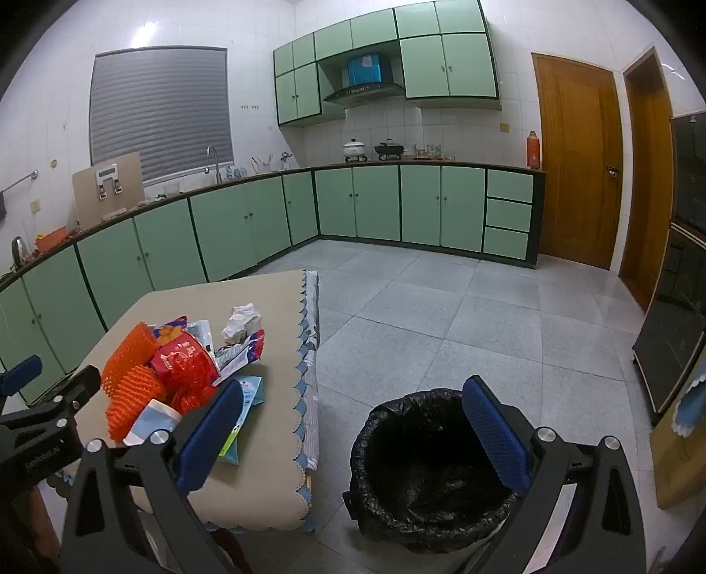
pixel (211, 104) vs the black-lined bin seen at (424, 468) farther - Pixel (211, 104)
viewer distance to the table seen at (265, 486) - 21.3cm
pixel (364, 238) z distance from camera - 258.6cm
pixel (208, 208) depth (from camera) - 169.6cm
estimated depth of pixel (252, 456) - 24.3cm
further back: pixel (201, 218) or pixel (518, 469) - Pixel (201, 218)
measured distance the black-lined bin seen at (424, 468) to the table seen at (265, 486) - 52.0cm
